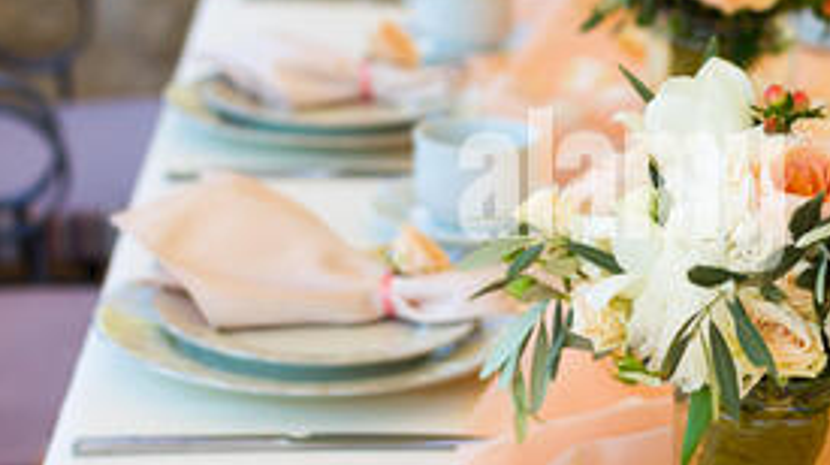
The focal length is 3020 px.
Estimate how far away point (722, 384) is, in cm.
151.7
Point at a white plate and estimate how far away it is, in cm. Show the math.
Position in the image: (182, 366)
Edges: (98, 330), (472, 375)
Apparent span = sqrt((472 - 98)^2 + (375 - 330)^2) = 377 px
Actual span: about 23.9 cm
Distance from the camera = focal length * actual span / apparent span = 3020 * 23.9 / 377 = 191.5 cm
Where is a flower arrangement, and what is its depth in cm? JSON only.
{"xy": [780, 282], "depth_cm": 153.2}
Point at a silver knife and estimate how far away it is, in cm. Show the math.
Position in the image: (264, 442)
Edges: (73, 445), (484, 439)
Apparent span = sqrt((484 - 73)^2 + (445 - 439)^2) = 411 px
Actual span: about 24.3 cm
Distance from the camera = focal length * actual span / apparent span = 3020 * 24.3 / 411 = 178.6 cm
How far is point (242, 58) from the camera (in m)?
2.491
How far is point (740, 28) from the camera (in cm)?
232.3
